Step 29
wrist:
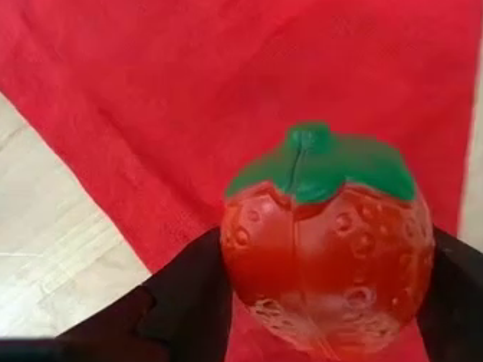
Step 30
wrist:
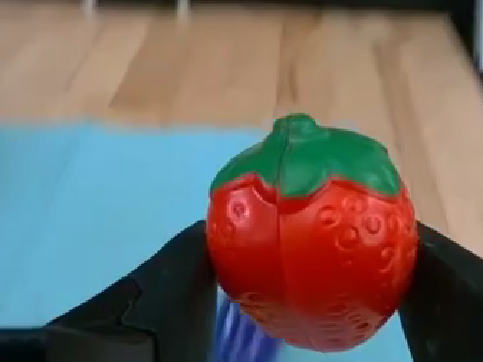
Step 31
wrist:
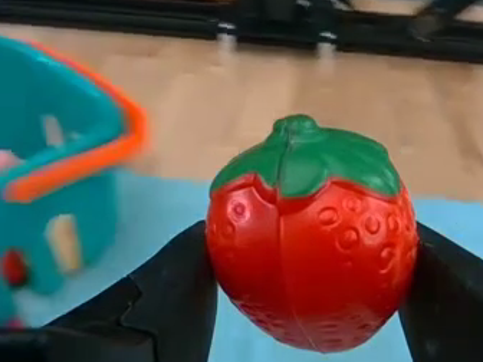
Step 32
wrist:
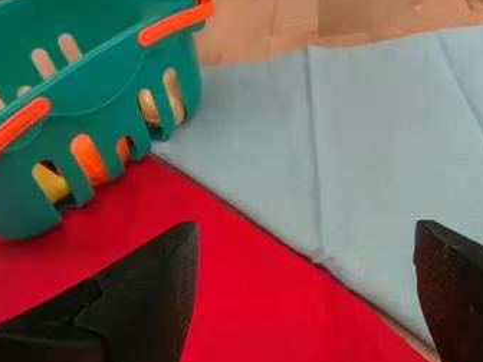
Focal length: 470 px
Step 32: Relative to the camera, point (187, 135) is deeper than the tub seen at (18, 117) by 0.109 metres.
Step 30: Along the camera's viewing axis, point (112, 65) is 0.440 metres out.
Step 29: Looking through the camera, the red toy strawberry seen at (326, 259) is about 0.075 metres away.
